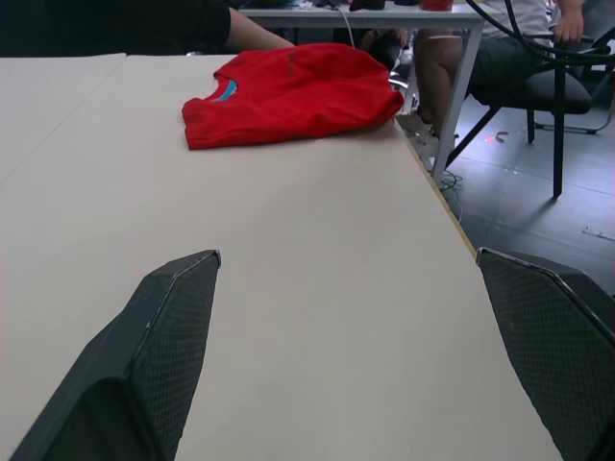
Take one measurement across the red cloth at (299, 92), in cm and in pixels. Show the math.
True span ~ 25.0 cm
Edge pixels: (183, 105), (387, 83)
Span in pixels = sqrt((387 - 183)**2 + (105 - 83)**2) = 205 px
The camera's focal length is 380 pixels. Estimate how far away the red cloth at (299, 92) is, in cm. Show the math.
Distance from the camera = focal length * true span / span in pixels = 380 * 25.0 / 205 = 46.3 cm
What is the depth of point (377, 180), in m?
0.339
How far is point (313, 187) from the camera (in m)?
0.324
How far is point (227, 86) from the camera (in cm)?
48.3
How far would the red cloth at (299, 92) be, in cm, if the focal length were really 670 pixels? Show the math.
Distance from the camera = focal length * true span / span in pixels = 670 * 25.0 / 205 = 81.7 cm
